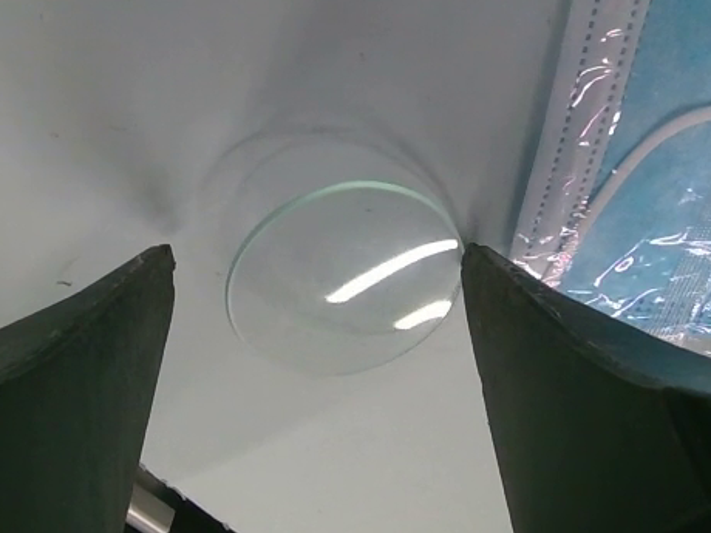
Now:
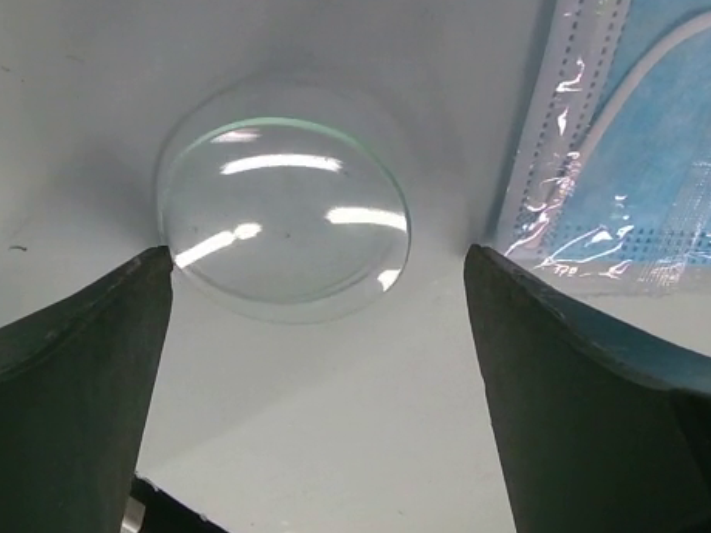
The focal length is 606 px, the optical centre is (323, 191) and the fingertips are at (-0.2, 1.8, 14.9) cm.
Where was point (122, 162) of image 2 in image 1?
[161, 208]
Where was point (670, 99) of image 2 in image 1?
[665, 184]
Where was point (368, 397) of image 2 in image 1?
[381, 431]
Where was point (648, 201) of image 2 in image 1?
[647, 274]
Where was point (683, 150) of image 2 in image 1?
[681, 230]
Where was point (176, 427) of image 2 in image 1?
[203, 444]
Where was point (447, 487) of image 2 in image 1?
[455, 516]
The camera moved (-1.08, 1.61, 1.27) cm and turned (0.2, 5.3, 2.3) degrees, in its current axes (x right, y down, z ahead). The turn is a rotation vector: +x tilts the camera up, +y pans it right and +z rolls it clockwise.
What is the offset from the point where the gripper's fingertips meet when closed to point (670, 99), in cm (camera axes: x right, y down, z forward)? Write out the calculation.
In image 1: (665, 184)
Lens distortion: small
Without the rotation = (665, 184) rotated by (-0.2, -5.3, -2.3) degrees = (594, 174)
Parallax in x = 594 − 670 = -76 px
Pixels from centre = 594 − 323 = 271 px
Depth = (focal length × move right − pixels from centre × move ahead) / parallax = (606 × (-1.08) − 271 × 1.27) / (-76) = (-654.48 − 344.17) / (-76) = -998.65 / (-76) = 13.1 cm
Right of the camera = (x − centre x) × depth / focal length = (670 − 323) × 13.1 / 606 = 7.5 cm
Down from the camera = (y − centre y) × depth / focal length = (99 − 191) × 13.1 / 606 = -2.0 cm
Offset = (right, down, depth) − fingertips = (7.5, -2.0, 13.1) − (-0.2, 1.8, 14.9) = (7.7, -3.8, -1.8) cm
Between the fingers? no
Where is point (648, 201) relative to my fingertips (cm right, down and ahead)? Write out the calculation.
In image 1: (647, 274)
Lens distortion: small
Without the rotation = (647, 274) rotated by (-0.2, -5.3, -2.3) degrees = (581, 261)
Parallax in x = 581 − 648 = -67 px
Pixels from centre = 581 − 323 = 258 px
Depth = (focal length × move right − pixels from centre × move ahead) / parallax = (606 × (-1.08) − 258 × 1.27) / (-67) = (-654.48 − 327.66) / (-67) = -982.14 / (-67) = 14.7 cm
Right of the camera = (x − centre x) × depth / focal length = (648 − 323) × 14.7 / 606 = 7.9 cm
Down from the camera = (y − centre y) × depth / focal length = (201 − 191) × 14.7 / 606 = 0.2 cm
Offset = (right, down, depth) − fingertips = (7.9, 0.2, 14.7) − (-0.2, 1.8, 14.9) = (8.1, -1.6, -0.2) cm
Between the fingers? no
